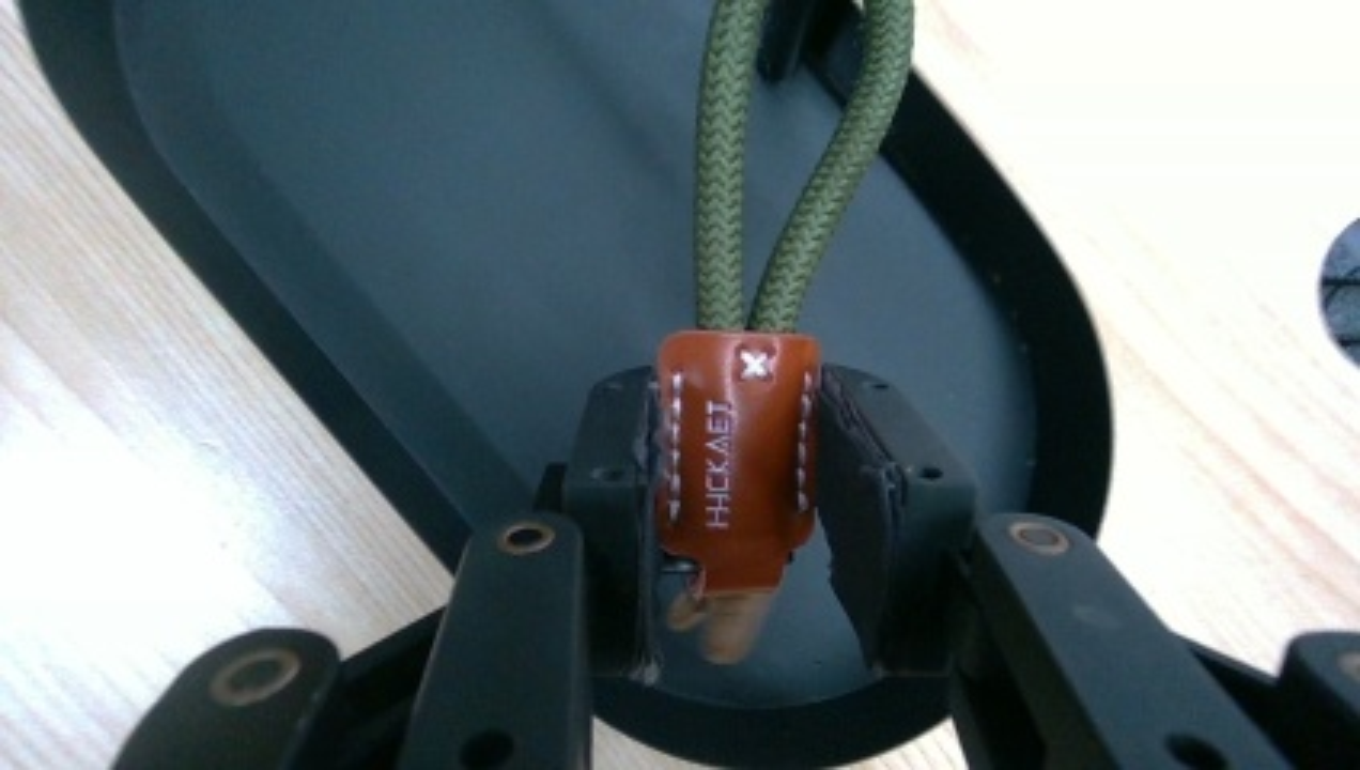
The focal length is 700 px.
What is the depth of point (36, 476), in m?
0.177
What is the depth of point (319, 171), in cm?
18.2
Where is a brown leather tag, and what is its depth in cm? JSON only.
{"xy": [739, 376], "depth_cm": 8.6}
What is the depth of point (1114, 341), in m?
0.191
